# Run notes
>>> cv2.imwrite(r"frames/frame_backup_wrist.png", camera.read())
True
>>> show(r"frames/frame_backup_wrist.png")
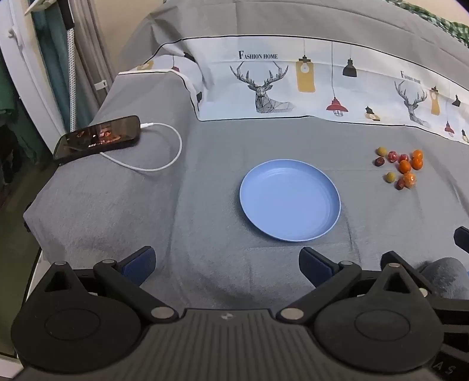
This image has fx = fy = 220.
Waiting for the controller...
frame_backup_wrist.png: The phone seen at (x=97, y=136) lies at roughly 31.3 cm from the camera.
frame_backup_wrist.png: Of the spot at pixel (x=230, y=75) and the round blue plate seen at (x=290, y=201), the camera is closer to the round blue plate seen at (x=290, y=201).
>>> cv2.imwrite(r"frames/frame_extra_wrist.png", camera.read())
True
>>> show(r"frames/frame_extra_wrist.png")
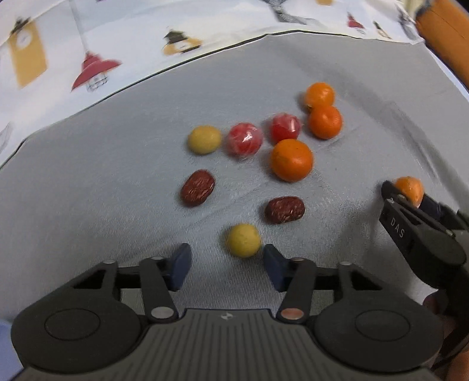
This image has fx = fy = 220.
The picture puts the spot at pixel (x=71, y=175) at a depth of 17.8 cm.
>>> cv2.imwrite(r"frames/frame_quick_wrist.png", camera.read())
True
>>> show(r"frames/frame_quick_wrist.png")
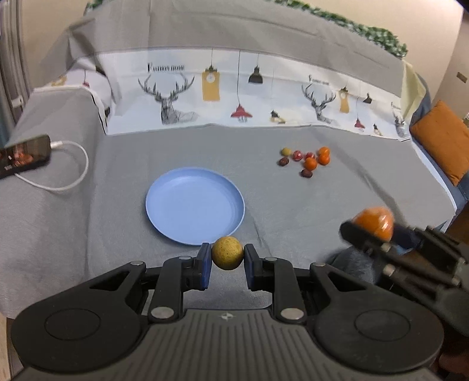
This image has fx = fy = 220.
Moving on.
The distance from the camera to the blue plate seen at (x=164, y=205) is 43.3 cm.
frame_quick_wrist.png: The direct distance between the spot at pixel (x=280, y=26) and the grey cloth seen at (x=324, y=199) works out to 64.7 cm.
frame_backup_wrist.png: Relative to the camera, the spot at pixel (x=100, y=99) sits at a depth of 73.6 cm.
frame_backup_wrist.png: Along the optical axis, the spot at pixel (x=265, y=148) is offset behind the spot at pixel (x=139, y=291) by 46.8 cm.
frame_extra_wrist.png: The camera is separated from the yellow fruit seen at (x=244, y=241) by 15.0 cm.
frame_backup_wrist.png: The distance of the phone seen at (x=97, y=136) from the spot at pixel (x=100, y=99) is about 60.6 cm.
